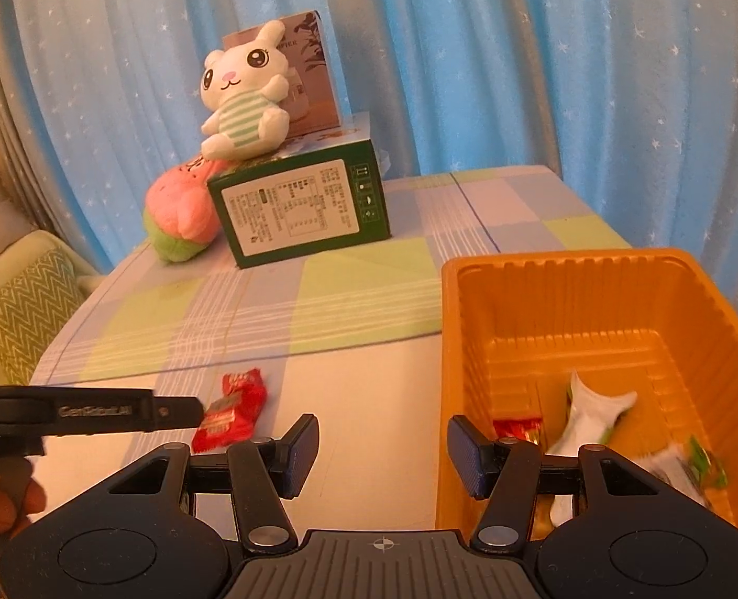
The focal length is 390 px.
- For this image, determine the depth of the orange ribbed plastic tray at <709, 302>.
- Around 20.2 cm.
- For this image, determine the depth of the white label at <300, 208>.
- Around 44.8 cm.
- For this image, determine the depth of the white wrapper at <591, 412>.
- Around 20.1 cm.
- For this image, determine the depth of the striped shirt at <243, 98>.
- Around 40.8 cm.
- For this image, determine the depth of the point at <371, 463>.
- Around 23.9 cm.
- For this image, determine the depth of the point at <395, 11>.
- Around 53.8 cm.
